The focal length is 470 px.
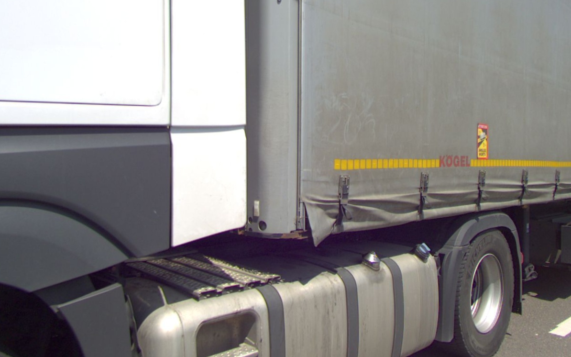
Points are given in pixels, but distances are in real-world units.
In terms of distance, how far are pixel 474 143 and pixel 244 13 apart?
218cm

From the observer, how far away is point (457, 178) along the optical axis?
3.27 meters

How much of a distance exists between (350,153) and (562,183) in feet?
10.6

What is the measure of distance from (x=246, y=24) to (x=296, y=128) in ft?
2.22

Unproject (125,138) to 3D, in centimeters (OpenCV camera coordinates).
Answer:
(-55, -13, 159)

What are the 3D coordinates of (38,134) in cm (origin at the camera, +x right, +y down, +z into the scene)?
(-77, -13, 143)

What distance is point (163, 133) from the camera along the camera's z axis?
1.77 m

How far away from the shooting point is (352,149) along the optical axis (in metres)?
2.53

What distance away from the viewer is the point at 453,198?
3250 millimetres

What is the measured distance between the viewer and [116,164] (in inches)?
62.7

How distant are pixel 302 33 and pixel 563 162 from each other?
374 cm

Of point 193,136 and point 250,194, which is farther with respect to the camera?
point 250,194

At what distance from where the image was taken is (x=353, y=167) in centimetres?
250

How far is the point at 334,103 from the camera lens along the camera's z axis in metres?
2.28

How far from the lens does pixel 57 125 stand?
4.79 ft

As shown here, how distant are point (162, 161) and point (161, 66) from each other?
12.8 inches

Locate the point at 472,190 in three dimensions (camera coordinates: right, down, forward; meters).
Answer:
(1.29, 0.08, 3.40)

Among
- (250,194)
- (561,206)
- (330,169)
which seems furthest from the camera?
(561,206)

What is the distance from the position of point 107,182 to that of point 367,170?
1612 mm

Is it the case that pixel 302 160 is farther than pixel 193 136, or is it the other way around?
pixel 302 160

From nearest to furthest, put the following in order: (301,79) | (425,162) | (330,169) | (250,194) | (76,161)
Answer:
(76,161)
(301,79)
(330,169)
(250,194)
(425,162)

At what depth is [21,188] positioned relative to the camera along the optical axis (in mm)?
1362
